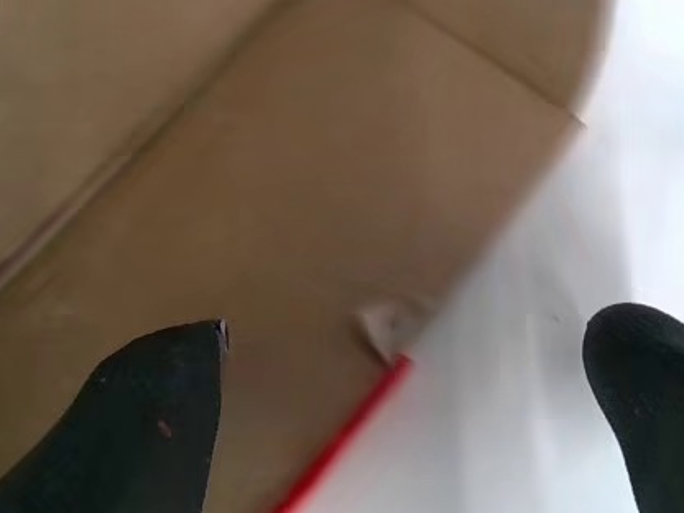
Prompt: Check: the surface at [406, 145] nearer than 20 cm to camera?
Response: yes

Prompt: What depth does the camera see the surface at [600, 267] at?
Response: about 11.7 cm

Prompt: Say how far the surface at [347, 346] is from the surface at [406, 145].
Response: about 4.0 cm

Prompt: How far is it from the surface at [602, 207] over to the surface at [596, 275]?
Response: about 1.4 cm

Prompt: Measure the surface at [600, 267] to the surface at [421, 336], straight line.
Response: about 3.7 cm

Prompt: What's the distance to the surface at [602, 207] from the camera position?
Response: about 12.1 cm

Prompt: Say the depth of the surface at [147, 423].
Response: about 6.8 cm

